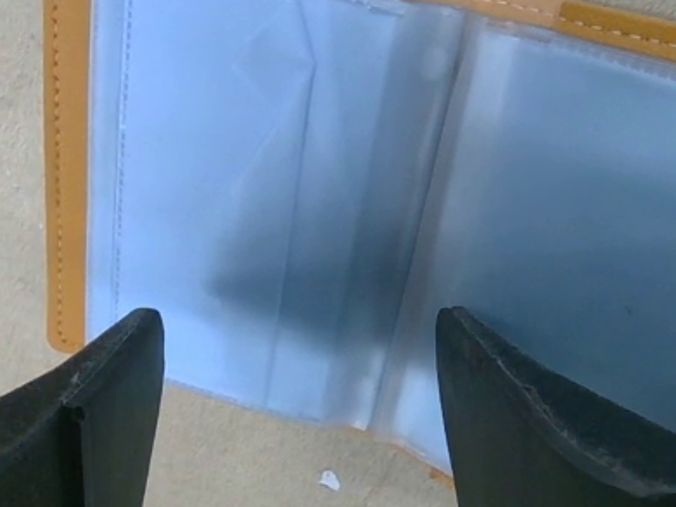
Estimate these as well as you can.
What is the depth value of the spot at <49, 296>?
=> approximately 185mm
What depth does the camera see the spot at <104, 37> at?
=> approximately 149mm
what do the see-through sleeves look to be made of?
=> clear plastic
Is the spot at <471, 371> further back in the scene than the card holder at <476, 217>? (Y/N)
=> N
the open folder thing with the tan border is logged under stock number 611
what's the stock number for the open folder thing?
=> stock number 611
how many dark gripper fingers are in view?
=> There are two dark gripper fingers.
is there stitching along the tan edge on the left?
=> Yes, a line of stitches runs along it.
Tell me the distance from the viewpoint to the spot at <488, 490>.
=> approximately 110mm
